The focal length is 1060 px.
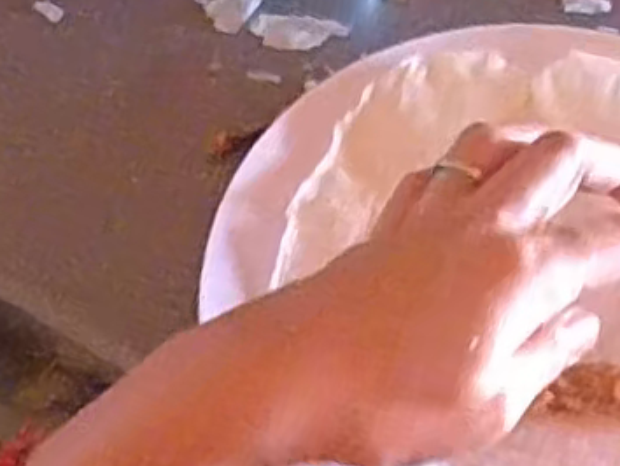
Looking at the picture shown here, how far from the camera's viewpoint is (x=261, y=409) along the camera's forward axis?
10.87 inches

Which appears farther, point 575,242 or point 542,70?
point 542,70

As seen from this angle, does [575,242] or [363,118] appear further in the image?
[363,118]

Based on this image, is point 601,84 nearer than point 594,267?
No

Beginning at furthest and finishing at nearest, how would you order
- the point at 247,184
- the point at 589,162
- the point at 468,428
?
the point at 247,184, the point at 589,162, the point at 468,428

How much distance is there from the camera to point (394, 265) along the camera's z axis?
29.4 cm

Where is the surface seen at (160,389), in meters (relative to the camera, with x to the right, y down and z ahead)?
(-0.040, 0.042, 0.287)

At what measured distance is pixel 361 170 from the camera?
41.3cm

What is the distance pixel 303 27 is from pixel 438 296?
0.216 m

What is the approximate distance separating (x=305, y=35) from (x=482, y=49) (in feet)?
0.262

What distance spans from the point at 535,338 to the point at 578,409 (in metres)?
0.076

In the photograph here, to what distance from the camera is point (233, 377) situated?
0.284 m

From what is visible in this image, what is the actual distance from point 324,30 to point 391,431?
236 millimetres

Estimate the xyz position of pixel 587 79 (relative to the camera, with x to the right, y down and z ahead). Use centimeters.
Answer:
(11.2, -6.2, 42.5)

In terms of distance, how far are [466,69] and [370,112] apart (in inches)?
1.78

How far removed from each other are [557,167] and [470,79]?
116 millimetres

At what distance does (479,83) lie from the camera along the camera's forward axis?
1.404ft

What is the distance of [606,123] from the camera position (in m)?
0.419

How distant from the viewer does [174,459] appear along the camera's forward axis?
27.4cm

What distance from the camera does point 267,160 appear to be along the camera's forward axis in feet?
1.346

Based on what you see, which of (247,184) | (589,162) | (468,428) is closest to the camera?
(468,428)

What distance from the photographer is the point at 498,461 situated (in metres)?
0.358

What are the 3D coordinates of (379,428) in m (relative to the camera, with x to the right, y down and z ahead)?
(0.018, 0.050, 0.273)
